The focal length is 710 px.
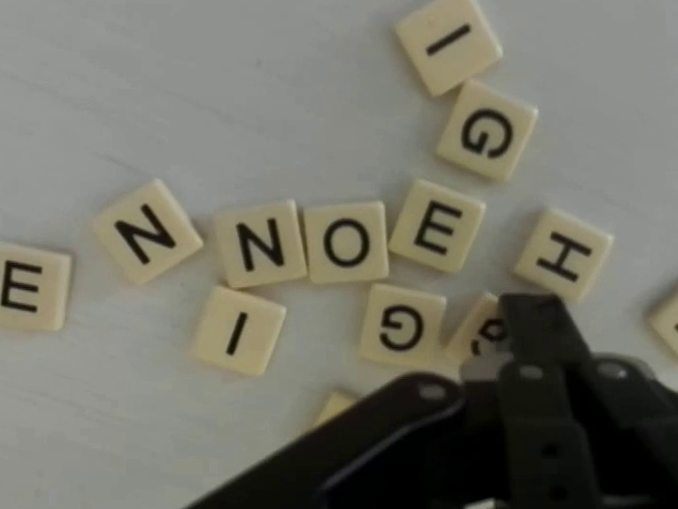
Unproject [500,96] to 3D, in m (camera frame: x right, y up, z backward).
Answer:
(0.037, 0.036, -0.157)

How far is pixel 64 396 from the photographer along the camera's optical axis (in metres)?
0.179

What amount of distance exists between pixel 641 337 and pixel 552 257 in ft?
0.110

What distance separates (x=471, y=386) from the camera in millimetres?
131

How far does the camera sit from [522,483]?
89mm

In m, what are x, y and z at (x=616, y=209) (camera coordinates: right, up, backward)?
(0.067, 0.011, -0.166)

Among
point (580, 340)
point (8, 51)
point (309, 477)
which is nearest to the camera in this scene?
point (309, 477)

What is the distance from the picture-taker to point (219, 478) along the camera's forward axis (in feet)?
0.602

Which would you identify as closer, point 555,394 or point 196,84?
point 555,394

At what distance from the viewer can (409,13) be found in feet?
0.515

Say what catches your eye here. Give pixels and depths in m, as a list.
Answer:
- letter tiles (346, 229): 0.165 m
- half-covered tile (476, 330): 0.171 m

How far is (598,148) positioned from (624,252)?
27 millimetres

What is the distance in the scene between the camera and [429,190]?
16.3 centimetres

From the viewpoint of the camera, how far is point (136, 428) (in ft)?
0.592

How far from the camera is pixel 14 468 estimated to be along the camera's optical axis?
0.184 m

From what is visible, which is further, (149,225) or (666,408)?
(149,225)

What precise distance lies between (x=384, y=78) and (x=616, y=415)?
0.294 feet
